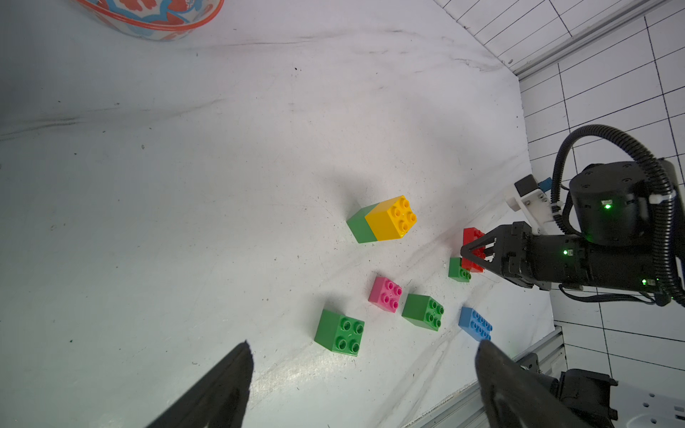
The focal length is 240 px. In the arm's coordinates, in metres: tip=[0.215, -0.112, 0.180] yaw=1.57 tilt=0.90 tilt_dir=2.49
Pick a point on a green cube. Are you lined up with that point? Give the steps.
Green cube: pixel (339, 332)
Where the gripper would land if it went straight down: (247, 304)
Offset right in the image ~ 0.076 m
Offset up in the image ~ -0.026 m
Image right, in the arm's axes = (cos(yaw), sin(yaw)) = (cos(1.57), sin(1.57)) = (0.001, 1.000)
Image up, in the arm's axes = (-sin(yaw), cos(yaw)) = (-1.000, 0.001)
Move = offset right * image right + offset up * image up = 0.076 * (0.001, 1.000) + (-0.026) * (-1.000, 0.001) = (0.026, 0.076) m
Target = tip + move = (0.215, -0.112) + (0.026, 0.076) = (0.241, -0.036) m
Length of the move = sqrt(0.026**2 + 0.076**2) = 0.080 m
Lined up (within 0.02 m)? 0.080 >= 0.02, so no
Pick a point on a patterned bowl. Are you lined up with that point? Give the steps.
Patterned bowl: pixel (153, 20)
Where the gripper would land if it went straight down: (247, 304)
Offset right in the image ~ -0.096 m
Offset up in the image ~ 0.223 m
Image right, in the arm's axes = (cos(yaw), sin(yaw)) = (cos(1.57), sin(1.57)) = (0.001, 1.000)
Image up, in the arm's axes = (-sin(yaw), cos(yaw)) = (-1.000, 0.001)
Move = offset right * image right + offset up * image up = -0.096 * (0.001, 1.000) + 0.223 * (-1.000, 0.001) = (-0.223, -0.096) m
Target = tip + move = (0.215, -0.112) + (-0.223, -0.096) = (-0.008, -0.208) m
Length of the move = sqrt((-0.223)**2 + (-0.096)**2) = 0.243 m
Lined up (within 0.02 m)? 0.243 >= 0.02, so no
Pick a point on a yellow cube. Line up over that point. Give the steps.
Yellow cube: pixel (391, 219)
Where the gripper would land if it went straight down: (247, 304)
Offset right in the image ~ 0.110 m
Offset up in the image ~ 0.076 m
Image right, in the arm's axes = (cos(yaw), sin(yaw)) = (cos(1.57), sin(1.57)) = (0.001, 1.000)
Image up, in the arm's axes = (-sin(yaw), cos(yaw)) = (-1.000, 0.001)
Move = offset right * image right + offset up * image up = 0.110 * (0.001, 1.000) + 0.076 * (-1.000, 0.001) = (-0.076, 0.110) m
Target = tip + move = (0.215, -0.112) + (-0.076, 0.110) = (0.139, -0.002) m
Length of the move = sqrt((-0.076)**2 + 0.110**2) = 0.134 m
Already lined up (within 0.02 m)? 0.134 >= 0.02, so no
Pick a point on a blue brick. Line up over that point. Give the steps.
Blue brick: pixel (474, 324)
Where the gripper would land if it went straight down: (247, 304)
Offset right in the image ~ 0.346 m
Offset up in the image ~ -0.054 m
Image right, in the arm's axes = (cos(yaw), sin(yaw)) = (cos(1.57), sin(1.57)) = (0.001, 1.000)
Image up, in the arm's axes = (-sin(yaw), cos(yaw)) = (-1.000, 0.001)
Move = offset right * image right + offset up * image up = 0.346 * (0.001, 1.000) + (-0.054) * (-1.000, 0.001) = (0.054, 0.346) m
Target = tip + move = (0.215, -0.112) + (0.054, 0.346) = (0.269, 0.234) m
Length of the move = sqrt(0.054**2 + 0.346**2) = 0.350 m
Already lined up (within 0.02 m)? 0.350 >= 0.02, so no
